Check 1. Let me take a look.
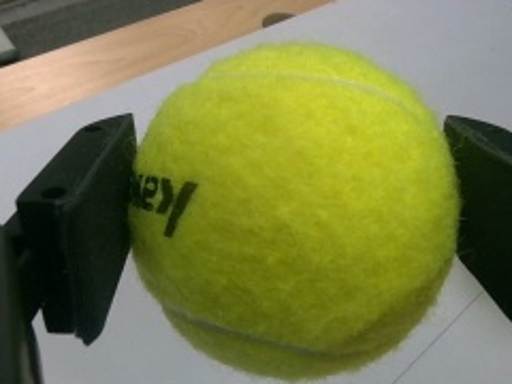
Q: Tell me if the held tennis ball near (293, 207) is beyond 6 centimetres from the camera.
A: yes
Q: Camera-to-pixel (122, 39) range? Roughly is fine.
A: 46 centimetres
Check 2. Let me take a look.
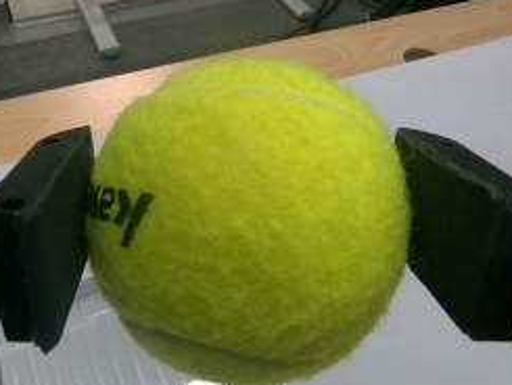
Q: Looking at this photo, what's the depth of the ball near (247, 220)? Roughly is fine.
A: 8 centimetres
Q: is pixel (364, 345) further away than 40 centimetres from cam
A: no
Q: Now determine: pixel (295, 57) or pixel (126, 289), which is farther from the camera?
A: pixel (295, 57)
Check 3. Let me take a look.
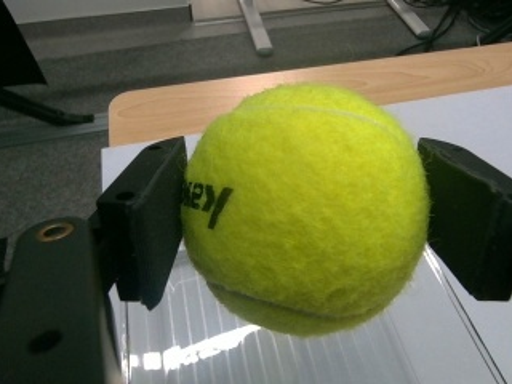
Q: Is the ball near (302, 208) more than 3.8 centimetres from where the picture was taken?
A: yes
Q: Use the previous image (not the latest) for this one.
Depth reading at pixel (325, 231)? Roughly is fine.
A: 8 centimetres
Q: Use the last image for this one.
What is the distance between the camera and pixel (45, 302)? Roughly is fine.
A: 6 centimetres
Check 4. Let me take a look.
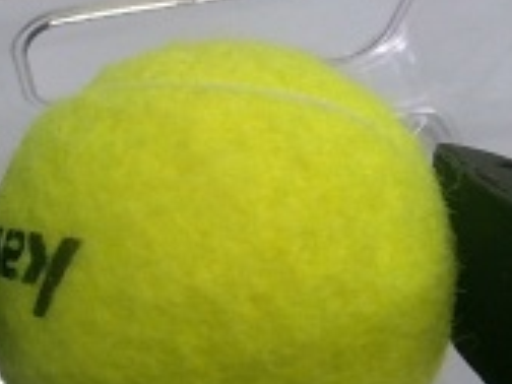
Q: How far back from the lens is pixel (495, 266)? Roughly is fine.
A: 10 centimetres
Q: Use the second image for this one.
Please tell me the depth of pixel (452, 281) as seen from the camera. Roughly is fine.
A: 9 centimetres
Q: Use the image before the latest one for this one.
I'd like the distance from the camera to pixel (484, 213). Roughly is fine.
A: 8 centimetres
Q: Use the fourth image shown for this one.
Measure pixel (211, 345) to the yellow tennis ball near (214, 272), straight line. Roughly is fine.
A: 1 centimetre
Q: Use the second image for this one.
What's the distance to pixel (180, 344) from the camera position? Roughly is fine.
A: 9 centimetres
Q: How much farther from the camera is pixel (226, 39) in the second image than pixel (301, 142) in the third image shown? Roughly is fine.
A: 163 centimetres
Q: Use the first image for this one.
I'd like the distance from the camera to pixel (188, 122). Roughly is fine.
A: 9 centimetres
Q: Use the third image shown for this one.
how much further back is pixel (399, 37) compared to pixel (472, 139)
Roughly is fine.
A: 135 centimetres
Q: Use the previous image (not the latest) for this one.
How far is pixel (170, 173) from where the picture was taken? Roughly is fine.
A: 10 centimetres
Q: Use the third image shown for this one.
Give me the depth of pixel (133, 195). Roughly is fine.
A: 8 centimetres
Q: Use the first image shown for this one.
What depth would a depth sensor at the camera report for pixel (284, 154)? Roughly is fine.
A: 8 centimetres
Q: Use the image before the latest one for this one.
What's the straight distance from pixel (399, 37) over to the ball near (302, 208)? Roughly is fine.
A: 192 centimetres
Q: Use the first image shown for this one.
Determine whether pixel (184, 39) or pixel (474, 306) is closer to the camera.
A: pixel (474, 306)
